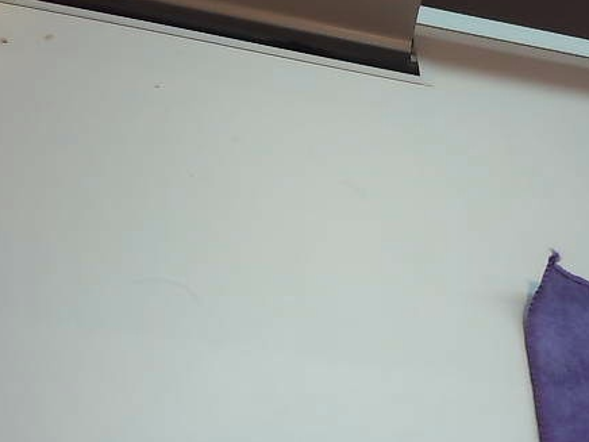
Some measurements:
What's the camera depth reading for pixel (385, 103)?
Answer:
Somewhere near 0.49 m.
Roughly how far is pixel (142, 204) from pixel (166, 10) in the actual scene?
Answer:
Best guess: 0.30 m.
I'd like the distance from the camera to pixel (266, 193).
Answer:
Estimated at 0.36 m.
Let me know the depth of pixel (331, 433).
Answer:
Around 0.23 m.
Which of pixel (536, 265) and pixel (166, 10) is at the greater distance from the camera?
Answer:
I'd go with pixel (166, 10).
